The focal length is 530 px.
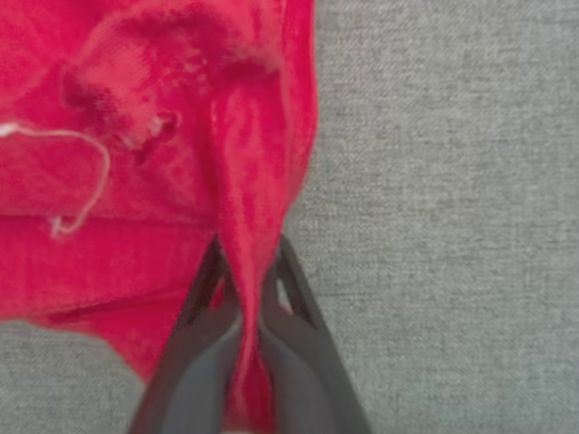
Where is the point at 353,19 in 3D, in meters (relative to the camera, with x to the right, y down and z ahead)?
(0.014, -0.044, 0.118)

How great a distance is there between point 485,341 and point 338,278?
3.5 cm

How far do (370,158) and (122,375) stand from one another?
7.8 centimetres

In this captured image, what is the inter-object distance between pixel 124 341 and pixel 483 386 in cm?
8.1

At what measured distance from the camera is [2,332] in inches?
4.76

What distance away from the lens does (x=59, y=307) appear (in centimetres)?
11.5

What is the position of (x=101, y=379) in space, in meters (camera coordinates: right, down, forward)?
(-0.045, 0.039, 0.123)

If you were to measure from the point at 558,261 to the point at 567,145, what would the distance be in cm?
2.6

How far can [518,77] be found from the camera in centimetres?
12.0

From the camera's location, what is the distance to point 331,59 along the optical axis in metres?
0.118

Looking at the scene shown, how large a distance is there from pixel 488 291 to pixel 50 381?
104 millimetres

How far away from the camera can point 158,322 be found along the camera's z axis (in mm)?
116

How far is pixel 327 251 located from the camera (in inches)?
4.72

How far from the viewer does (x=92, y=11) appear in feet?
0.364

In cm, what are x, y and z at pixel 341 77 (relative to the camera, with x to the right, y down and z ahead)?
(1.1, -3.1, 11.8)

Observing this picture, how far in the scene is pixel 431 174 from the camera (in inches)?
4.72

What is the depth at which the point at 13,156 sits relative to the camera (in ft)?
0.348
